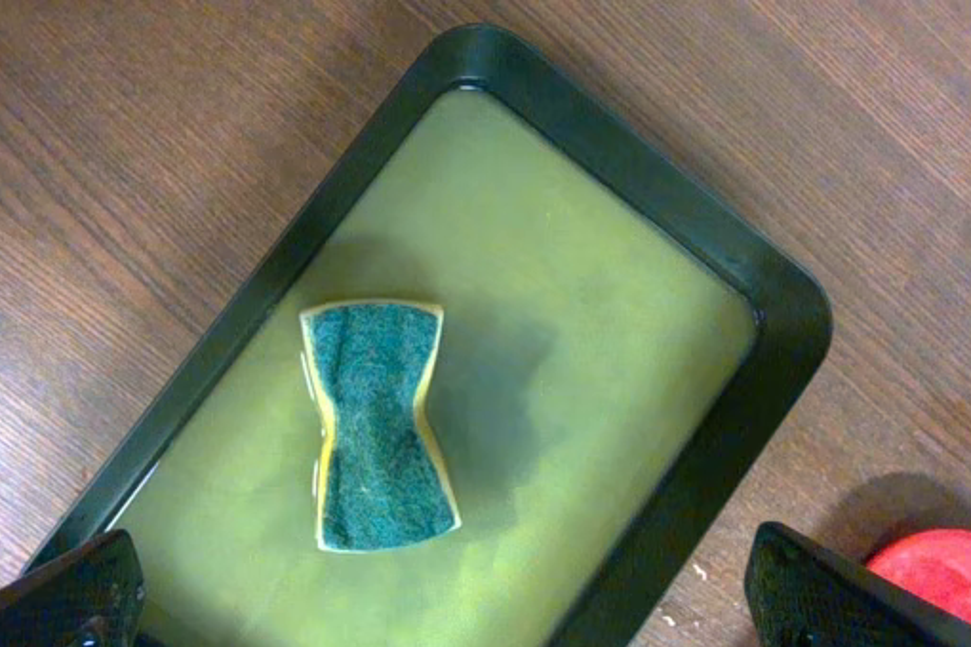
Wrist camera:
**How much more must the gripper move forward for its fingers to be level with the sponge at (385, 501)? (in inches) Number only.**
4.1

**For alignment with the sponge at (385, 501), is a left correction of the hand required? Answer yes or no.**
Yes.

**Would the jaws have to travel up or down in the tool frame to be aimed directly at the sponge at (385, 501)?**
down

